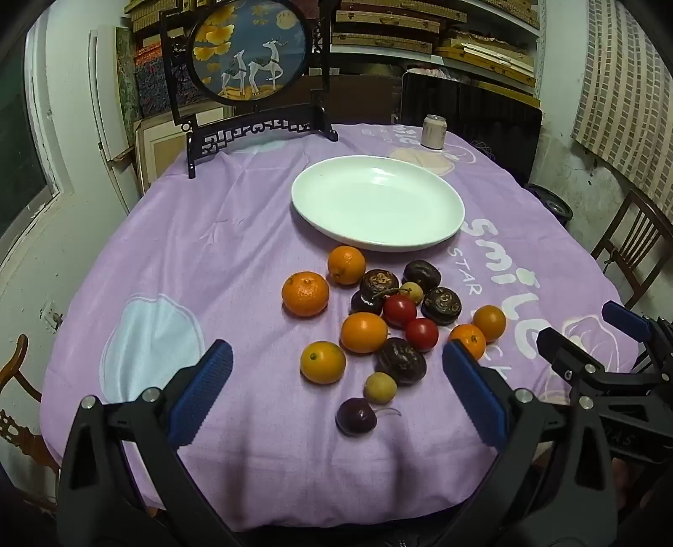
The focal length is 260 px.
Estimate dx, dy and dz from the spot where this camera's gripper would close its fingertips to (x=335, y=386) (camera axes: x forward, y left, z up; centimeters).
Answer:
(6.5, 0.0, -6.3)

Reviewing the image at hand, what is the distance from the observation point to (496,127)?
1125 millimetres

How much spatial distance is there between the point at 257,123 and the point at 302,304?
54.4 cm

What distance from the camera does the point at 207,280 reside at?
27.1cm

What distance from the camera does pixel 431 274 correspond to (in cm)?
26.1

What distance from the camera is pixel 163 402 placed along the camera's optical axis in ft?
0.200

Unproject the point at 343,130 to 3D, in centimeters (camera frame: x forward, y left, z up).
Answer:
(68.8, -2.2, 40.2)

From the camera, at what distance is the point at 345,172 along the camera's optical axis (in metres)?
0.439

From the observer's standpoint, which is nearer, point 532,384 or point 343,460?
point 343,460

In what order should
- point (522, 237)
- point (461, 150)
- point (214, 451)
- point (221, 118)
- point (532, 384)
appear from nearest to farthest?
point (214, 451) < point (532, 384) < point (522, 237) < point (461, 150) < point (221, 118)

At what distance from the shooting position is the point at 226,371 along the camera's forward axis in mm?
102

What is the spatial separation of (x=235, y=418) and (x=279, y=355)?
0.070 metres

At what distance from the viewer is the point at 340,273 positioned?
0.856ft

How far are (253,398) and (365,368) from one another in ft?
0.320

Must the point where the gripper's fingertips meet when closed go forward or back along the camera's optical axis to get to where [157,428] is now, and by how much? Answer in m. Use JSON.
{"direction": "back", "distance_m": 0.082}

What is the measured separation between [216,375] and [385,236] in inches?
10.94

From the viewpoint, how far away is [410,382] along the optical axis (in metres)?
0.185

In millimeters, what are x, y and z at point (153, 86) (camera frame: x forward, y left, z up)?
(957, 1093, 1076)

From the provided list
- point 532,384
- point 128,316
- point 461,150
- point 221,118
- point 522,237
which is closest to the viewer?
point 532,384

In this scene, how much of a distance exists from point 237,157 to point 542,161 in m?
1.803

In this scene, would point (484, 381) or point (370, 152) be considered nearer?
point (484, 381)

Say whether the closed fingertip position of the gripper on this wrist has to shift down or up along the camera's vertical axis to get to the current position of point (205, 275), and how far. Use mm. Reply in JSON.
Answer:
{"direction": "up", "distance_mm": 25}

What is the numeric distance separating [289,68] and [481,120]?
116.3 cm

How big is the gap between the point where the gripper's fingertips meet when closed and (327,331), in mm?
109

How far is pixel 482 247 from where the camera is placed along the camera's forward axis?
0.328 m

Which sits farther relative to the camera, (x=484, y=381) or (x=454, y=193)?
(x=454, y=193)

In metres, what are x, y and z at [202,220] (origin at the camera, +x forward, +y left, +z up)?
(0.358, 0.208, 0.072)
